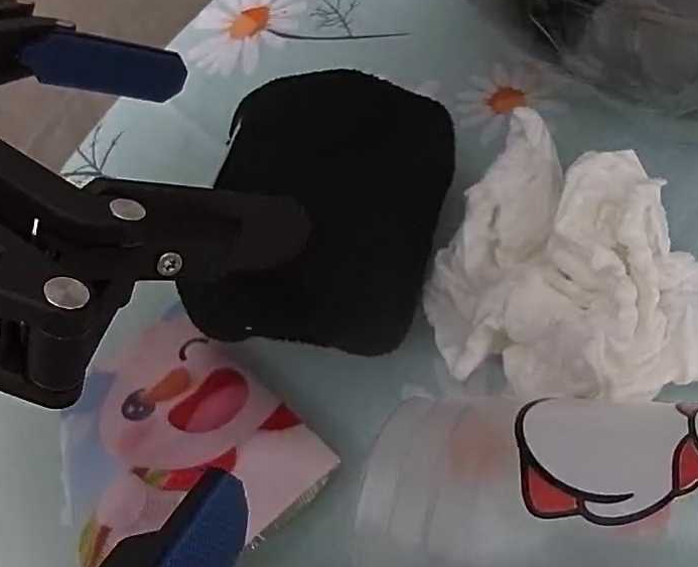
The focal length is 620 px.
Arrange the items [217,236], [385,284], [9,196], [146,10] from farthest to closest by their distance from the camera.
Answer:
[146,10] > [385,284] > [217,236] > [9,196]

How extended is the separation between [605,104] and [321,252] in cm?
11.1

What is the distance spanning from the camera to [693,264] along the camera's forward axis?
0.140 m

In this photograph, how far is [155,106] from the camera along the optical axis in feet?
0.871

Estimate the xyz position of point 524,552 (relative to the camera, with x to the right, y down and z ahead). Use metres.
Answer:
(0.030, 0.048, 0.100)

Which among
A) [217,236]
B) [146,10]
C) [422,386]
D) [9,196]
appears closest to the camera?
[9,196]

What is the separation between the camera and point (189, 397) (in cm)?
17.9

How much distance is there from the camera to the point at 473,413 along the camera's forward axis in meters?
0.125

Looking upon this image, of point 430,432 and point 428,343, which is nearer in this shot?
point 430,432

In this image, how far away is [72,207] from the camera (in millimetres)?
98

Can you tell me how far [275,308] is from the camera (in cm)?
15.9

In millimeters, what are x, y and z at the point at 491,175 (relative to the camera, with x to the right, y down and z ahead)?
(38, -30, 164)

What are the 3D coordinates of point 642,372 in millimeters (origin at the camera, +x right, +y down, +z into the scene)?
(69, 21, 134)

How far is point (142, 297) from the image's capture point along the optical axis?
0.758ft

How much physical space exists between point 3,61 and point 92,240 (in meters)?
0.101

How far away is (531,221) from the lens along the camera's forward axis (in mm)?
157

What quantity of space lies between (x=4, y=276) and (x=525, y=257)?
121 mm

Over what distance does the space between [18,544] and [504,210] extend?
23.2 cm

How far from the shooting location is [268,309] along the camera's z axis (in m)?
0.159

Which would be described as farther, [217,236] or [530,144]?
[530,144]

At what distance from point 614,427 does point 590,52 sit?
0.301 feet

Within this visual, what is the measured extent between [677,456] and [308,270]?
97mm

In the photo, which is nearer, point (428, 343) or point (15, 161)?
point (15, 161)
